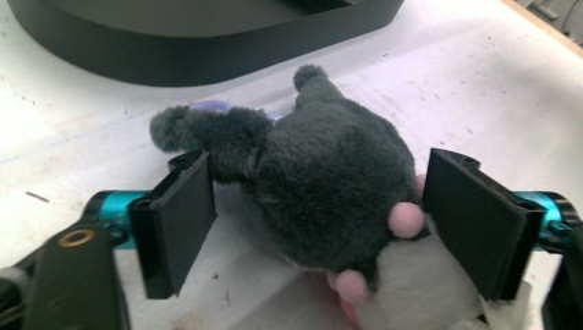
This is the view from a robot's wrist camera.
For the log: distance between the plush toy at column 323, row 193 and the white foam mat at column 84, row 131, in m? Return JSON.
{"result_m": 0.104}

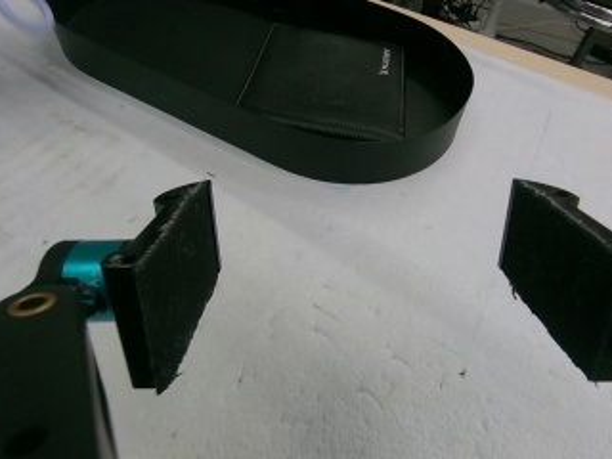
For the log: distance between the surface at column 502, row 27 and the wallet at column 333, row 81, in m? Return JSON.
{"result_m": 1.669}

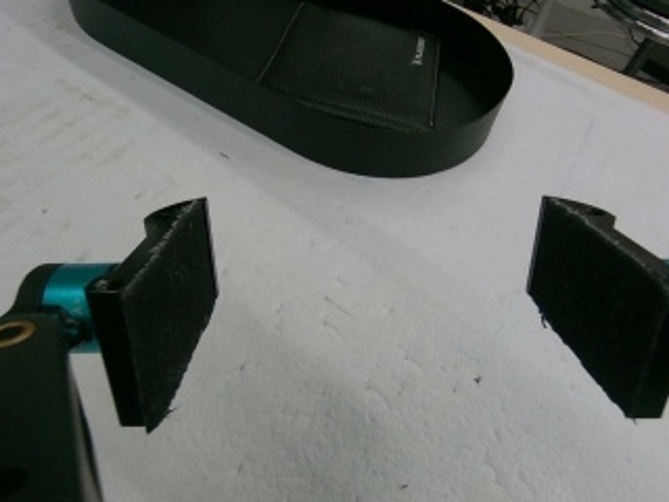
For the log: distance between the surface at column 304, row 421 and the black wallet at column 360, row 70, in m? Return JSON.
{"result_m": 0.206}

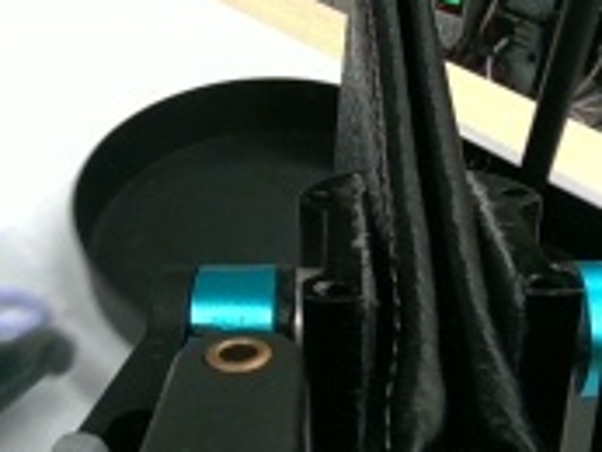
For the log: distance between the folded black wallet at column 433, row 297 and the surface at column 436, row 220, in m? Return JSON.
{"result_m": 0.014}

